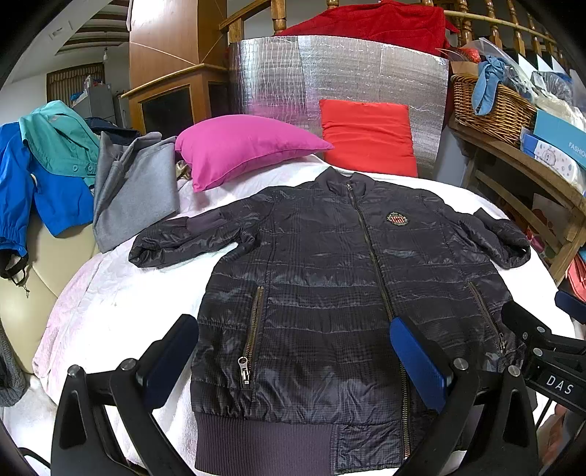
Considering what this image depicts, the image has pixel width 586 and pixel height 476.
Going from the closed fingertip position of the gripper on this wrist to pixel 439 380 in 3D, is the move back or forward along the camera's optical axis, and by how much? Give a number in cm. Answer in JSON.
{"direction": "back", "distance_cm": 7.4}

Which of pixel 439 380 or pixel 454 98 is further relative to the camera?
pixel 454 98

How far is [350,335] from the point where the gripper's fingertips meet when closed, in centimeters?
14.4

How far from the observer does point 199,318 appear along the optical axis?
26.2cm

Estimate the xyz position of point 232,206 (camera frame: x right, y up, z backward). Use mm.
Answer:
(-137, 101, -485)

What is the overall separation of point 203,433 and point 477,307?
0.392 metres

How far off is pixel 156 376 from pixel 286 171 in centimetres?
59.8

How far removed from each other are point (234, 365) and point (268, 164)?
1.664 feet

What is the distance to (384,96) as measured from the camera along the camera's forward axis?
30.11 inches

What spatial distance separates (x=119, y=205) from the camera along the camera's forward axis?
0.459m

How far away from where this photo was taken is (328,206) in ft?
1.593

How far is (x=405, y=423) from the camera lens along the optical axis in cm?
15.0

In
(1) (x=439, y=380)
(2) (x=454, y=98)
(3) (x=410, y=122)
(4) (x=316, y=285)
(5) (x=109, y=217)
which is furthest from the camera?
(3) (x=410, y=122)

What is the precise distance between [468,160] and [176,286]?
1.378 metres

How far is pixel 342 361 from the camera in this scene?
0.691ft

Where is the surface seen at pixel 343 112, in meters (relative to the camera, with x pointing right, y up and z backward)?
(0.210, 0.581, -0.795)

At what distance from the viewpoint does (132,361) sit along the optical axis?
0.206 ft

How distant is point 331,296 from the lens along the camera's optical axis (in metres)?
0.294

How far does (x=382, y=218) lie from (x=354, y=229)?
84 mm

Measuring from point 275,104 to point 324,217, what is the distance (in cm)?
74.3

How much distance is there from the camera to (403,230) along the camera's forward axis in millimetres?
406

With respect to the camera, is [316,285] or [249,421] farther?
[316,285]

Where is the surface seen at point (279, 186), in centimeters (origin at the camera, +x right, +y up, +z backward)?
(-3.3, 16.6, -55.8)

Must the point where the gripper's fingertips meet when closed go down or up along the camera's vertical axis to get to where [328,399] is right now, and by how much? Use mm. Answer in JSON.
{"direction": "down", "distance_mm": 105}

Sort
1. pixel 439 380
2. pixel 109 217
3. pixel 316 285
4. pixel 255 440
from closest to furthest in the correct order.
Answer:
1. pixel 439 380
2. pixel 255 440
3. pixel 316 285
4. pixel 109 217

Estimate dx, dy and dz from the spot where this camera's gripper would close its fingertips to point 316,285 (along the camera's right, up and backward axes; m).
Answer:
(0.032, -0.013, -0.179)
